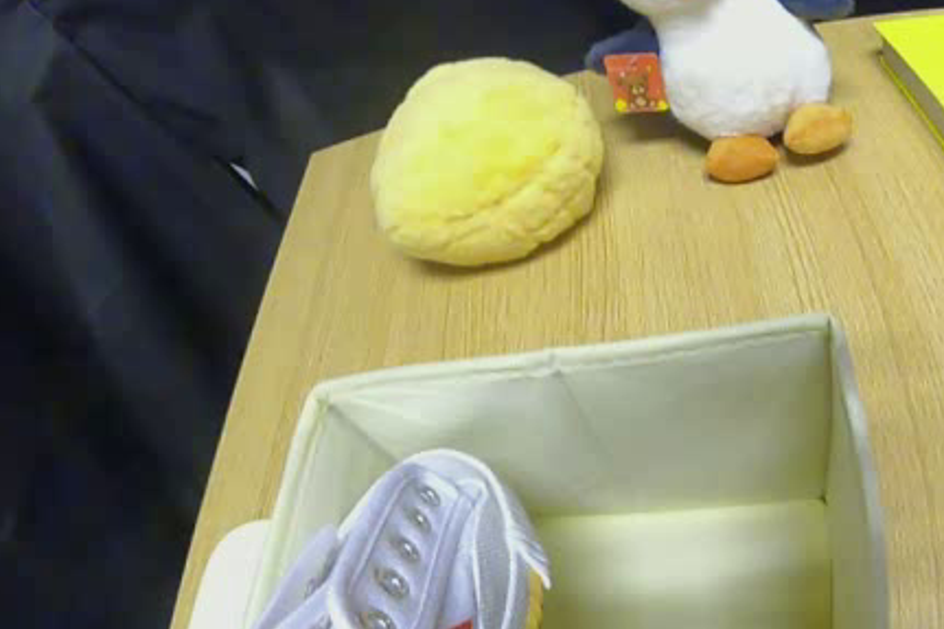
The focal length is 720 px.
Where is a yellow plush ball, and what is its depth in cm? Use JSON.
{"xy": [489, 147], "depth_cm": 40.2}
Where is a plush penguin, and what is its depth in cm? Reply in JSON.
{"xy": [732, 16], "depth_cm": 34.4}
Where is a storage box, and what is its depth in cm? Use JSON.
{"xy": [675, 443], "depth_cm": 25.3}
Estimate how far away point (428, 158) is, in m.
0.415
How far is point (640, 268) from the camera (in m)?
0.419
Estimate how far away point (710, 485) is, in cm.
28.5
